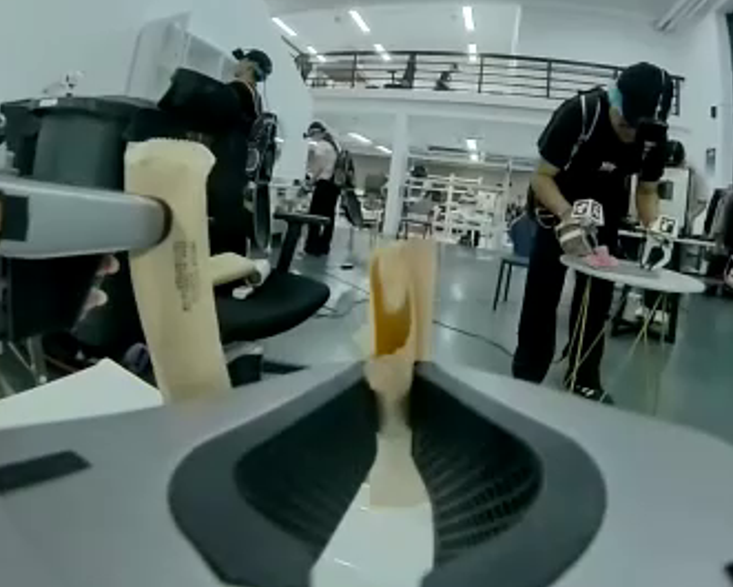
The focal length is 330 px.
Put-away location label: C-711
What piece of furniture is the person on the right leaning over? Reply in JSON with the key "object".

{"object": "round white table"}

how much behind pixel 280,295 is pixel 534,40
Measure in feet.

11.0 feet

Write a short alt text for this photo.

A gripper's view of a bright workspace where people in caps are standing and working.

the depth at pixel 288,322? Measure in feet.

3.5 feet

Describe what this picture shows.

Dark gripper jaws hold a tan object in the foreground, while a person in black leans over a round white table on the right and others stand farther back in a large room with a railed upper level.

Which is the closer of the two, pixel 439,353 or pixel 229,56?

pixel 439,353

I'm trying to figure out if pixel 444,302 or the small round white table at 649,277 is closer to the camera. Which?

the small round white table at 649,277

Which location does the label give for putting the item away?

C-711

